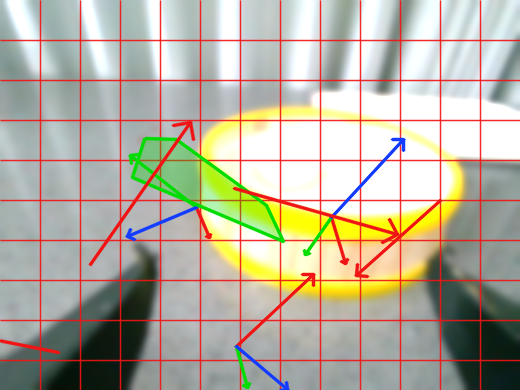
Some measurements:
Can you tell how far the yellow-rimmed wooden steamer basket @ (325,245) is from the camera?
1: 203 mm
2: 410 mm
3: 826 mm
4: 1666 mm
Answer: 1
